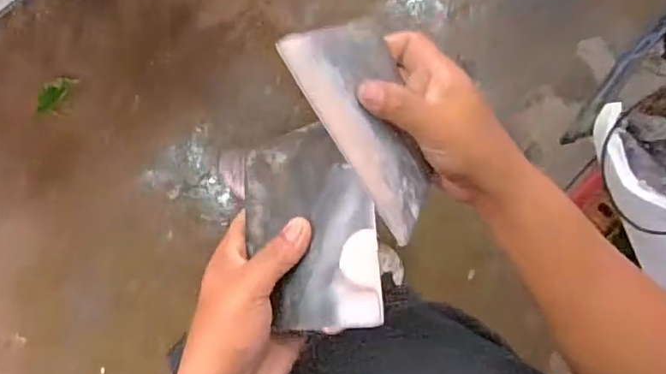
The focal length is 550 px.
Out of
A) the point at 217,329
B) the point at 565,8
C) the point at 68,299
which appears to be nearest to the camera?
the point at 217,329

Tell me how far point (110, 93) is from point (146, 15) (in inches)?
9.44

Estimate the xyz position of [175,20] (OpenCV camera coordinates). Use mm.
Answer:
(-441, -466, 1517)

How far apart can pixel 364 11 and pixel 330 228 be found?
1.270 m

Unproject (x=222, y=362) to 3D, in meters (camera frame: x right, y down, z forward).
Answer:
(-0.066, 0.106, 0.328)

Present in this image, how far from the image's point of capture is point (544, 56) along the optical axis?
1487 mm

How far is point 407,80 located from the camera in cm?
39.7

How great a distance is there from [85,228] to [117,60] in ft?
1.650

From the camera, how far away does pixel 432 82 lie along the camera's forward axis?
0.380 metres

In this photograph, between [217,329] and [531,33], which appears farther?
[531,33]

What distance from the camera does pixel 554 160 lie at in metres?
1.514

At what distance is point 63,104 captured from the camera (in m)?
1.509

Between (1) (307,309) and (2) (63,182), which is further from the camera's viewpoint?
(2) (63,182)

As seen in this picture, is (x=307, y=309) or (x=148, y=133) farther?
(x=148, y=133)

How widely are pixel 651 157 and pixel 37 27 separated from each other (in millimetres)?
1506

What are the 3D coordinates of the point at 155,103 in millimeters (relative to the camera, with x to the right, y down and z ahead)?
(-509, -240, 1556)

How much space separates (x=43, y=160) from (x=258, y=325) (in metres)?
1.434

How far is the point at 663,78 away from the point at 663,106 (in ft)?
0.196

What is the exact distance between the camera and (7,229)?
1567 millimetres

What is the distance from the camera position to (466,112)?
367 millimetres

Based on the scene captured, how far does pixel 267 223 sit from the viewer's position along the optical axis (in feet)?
1.237

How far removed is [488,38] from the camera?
1511 mm

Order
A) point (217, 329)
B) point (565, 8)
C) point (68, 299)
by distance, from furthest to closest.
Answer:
point (68, 299) → point (565, 8) → point (217, 329)
